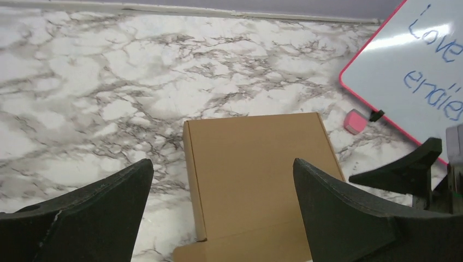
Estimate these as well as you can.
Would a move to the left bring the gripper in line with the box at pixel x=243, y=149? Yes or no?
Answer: No
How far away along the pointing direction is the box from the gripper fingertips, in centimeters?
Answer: Looks like 14.6 centimeters.
